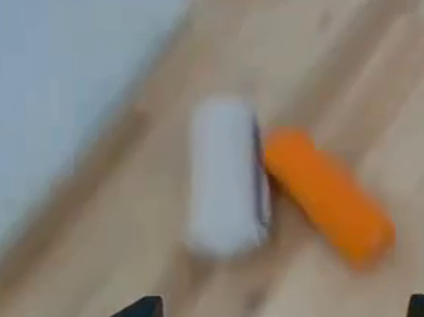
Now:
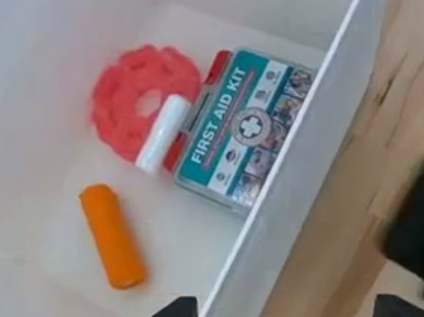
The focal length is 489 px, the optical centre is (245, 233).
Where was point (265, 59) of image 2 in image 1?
out of view
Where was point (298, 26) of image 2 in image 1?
out of view
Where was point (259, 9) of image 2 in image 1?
out of view
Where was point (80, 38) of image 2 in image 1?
out of view
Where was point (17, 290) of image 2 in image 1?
out of view
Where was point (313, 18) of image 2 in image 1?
out of view
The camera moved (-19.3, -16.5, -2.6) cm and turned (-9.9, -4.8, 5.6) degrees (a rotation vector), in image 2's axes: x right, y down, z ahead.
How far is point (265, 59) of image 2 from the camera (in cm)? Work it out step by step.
In image 1: out of view, so can't triangulate
Estimated depth ≈ 43.4 cm
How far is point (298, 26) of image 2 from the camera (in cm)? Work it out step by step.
In image 1: out of view, so can't triangulate
Estimated depth ≈ 44.2 cm
